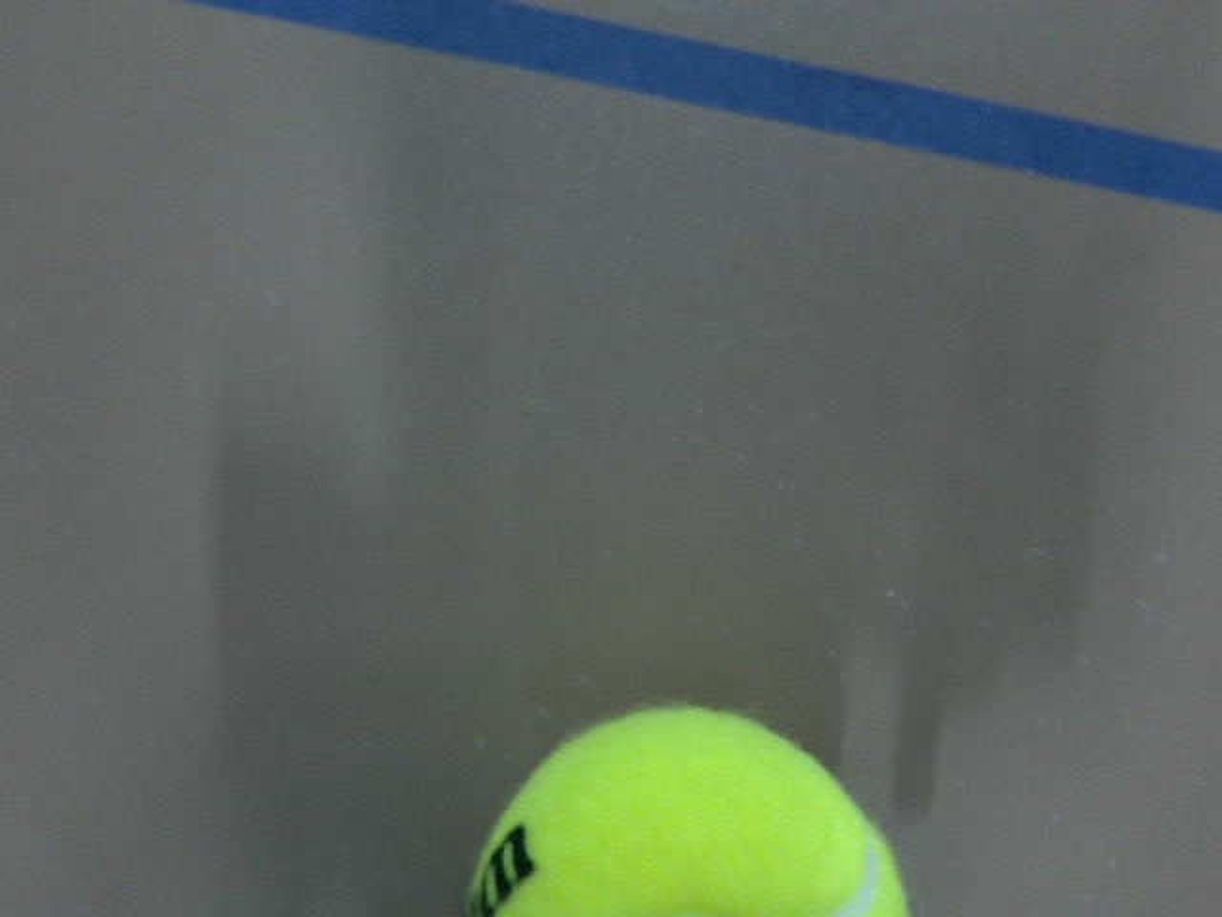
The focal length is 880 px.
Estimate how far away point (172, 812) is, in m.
0.167
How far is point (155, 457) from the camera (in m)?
0.158
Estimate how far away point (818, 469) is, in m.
0.162
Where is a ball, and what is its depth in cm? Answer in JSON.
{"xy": [676, 810], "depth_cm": 11.7}
